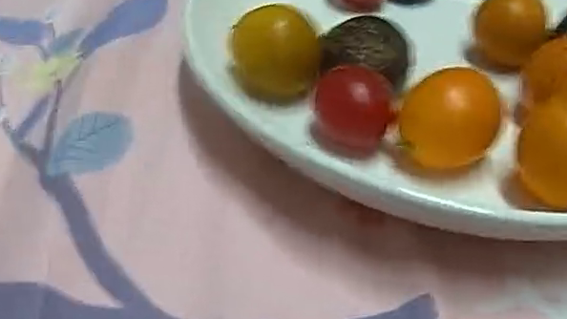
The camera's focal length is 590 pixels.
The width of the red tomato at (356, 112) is 28 millimetres.
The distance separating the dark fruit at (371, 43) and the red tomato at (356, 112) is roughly 43 millimetres.
